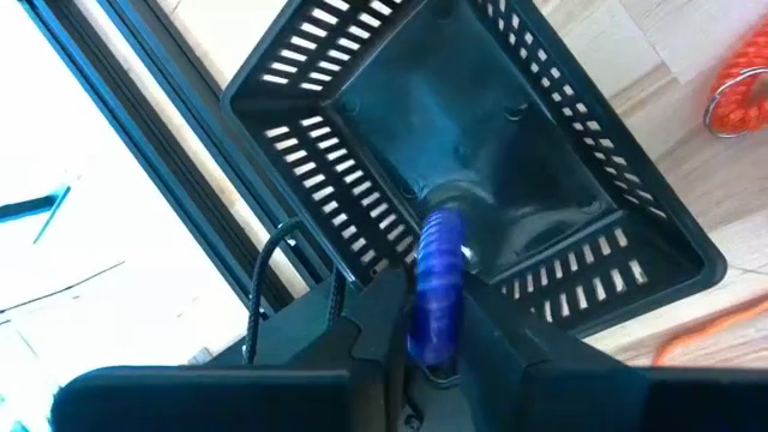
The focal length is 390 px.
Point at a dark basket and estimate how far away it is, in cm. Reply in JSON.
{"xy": [412, 106], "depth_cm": 18.6}
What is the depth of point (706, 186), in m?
0.151
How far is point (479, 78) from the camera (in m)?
0.171
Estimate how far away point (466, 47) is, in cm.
16.9
